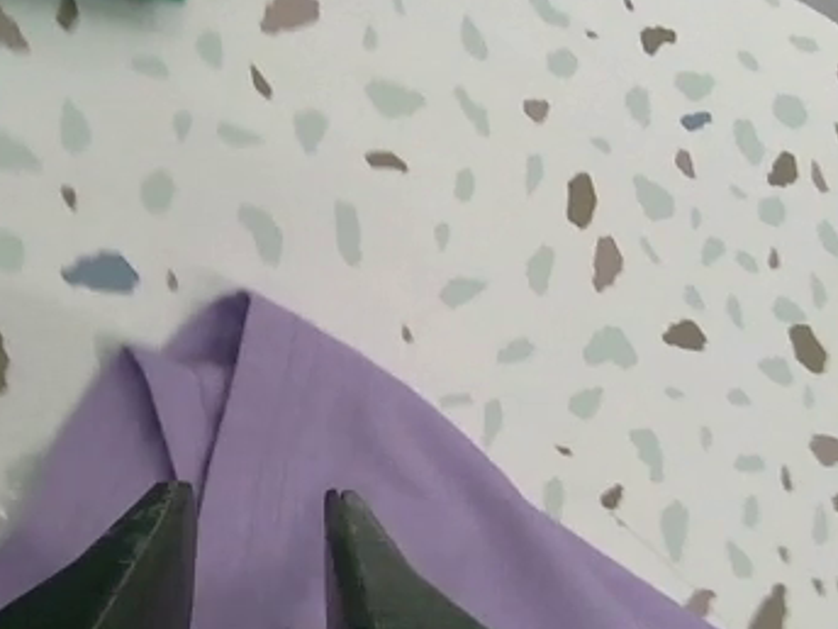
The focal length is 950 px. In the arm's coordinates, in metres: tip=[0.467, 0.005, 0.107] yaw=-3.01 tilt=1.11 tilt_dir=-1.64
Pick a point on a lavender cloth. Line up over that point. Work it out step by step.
Lavender cloth: at (259, 410)
Where the gripper would land: (117, 532)
Offset right in the image: about 0.033 m
Offset up in the image: about 0.032 m
Image right, in the arm's axes = (cos(yaw), sin(yaw)) = (cos(-3.01), sin(-3.01)) = (-0.991, -0.131)
Image up, in the arm's axes = (-sin(yaw), cos(yaw)) = (0.131, -0.991)
Move = offset right * image right + offset up * image up = 0.033 * (-0.991, -0.131) + 0.032 * (0.131, -0.991) = (-0.029, -0.036) m
New position = tip + move = (0.467, 0.005) + (-0.029, -0.036) = (0.438, -0.031) m
Distance to move = sqrt((-0.029)^2 + (-0.036)^2) = 0.046 m
Lined up already (within 0.02 m)? 0.046 >= 0.02, so no
